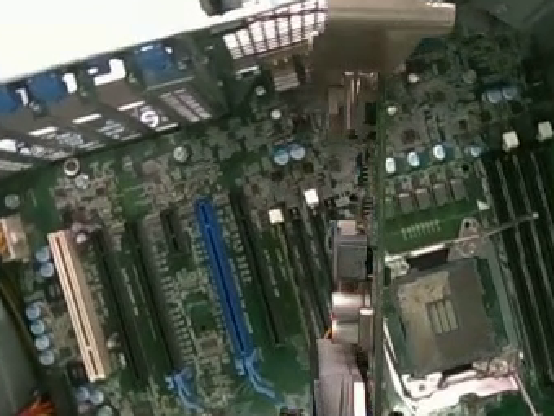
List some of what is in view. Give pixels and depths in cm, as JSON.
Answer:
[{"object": "CPU socket", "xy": [447, 314], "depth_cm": 36.0}]

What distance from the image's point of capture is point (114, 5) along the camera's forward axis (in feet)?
0.722

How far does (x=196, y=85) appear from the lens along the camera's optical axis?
275 mm

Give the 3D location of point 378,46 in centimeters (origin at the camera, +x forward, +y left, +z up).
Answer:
(12.8, -2.0, 3.2)

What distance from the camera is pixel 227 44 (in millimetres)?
303

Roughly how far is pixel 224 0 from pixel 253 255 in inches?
6.71

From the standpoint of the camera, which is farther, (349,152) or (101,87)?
(349,152)

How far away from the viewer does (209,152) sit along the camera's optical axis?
369mm

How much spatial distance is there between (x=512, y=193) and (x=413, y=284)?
77mm

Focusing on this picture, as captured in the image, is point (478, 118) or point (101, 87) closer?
point (101, 87)

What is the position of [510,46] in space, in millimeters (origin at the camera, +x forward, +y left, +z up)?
(363, -134, 92)

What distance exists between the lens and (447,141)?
1.190 ft

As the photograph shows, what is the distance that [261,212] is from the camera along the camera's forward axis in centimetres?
36.7

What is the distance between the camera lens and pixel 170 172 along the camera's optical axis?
0.371 m

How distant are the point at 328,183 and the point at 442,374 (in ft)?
0.418

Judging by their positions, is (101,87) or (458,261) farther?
(458,261)

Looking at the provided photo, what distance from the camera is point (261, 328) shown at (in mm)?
365

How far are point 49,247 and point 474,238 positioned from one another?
0.239 m
